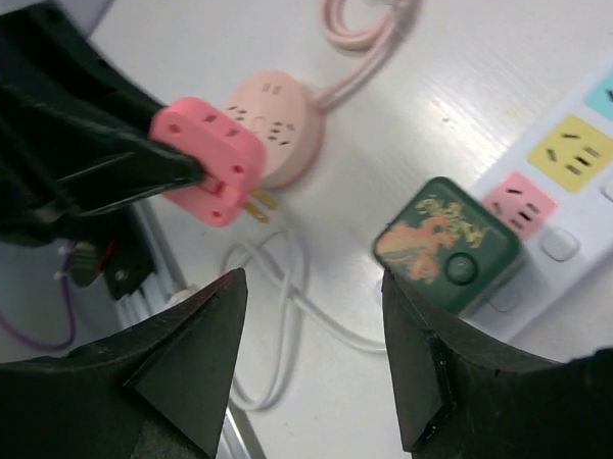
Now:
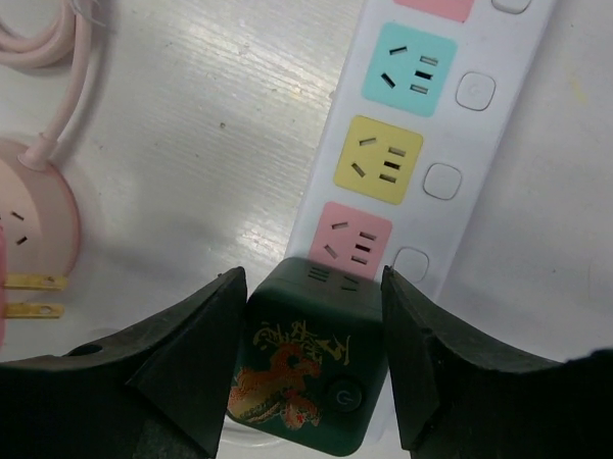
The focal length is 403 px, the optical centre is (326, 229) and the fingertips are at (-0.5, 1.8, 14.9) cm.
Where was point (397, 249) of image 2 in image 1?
[553, 227]
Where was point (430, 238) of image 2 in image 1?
[589, 228]
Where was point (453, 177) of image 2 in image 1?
out of view
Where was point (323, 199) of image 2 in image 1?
[511, 168]
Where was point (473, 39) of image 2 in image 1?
out of view
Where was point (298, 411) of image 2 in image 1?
[422, 268]
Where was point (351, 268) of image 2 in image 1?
[508, 227]
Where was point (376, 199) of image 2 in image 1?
[555, 182]
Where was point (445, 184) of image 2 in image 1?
out of view
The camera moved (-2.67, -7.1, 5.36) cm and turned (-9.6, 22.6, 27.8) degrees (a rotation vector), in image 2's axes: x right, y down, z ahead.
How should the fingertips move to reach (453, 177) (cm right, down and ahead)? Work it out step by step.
Same point in image 1: out of view, so can't triangulate
Depth ≈ 18.2 cm
Right of the camera = (x - centre x) · depth / focal length = (453 - 326) · 18.2 / 403 = 5.7 cm
Down from the camera = (y - centre y) · depth / focal length = (177 - 229) · 18.2 / 403 = -2.3 cm
Offset = (right, down, depth) - fingertips = (5.7, -2.3, 18.2) - (-0.5, 1.8, 14.9) = (6.2, -4.1, 3.3) cm
Between the fingers? no
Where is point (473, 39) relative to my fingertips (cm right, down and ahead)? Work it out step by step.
Same point in image 1: out of view, so can't triangulate
Depth ≈ 17.1 cm
Right of the camera ≈ 6.3 cm
Down from the camera ≈ -8.2 cm
Offset = (right, down, depth) - fingertips = (6.3, -8.2, 17.1) - (-0.5, 1.8, 14.9) = (6.8, -10.0, 2.2) cm
Between the fingers? no
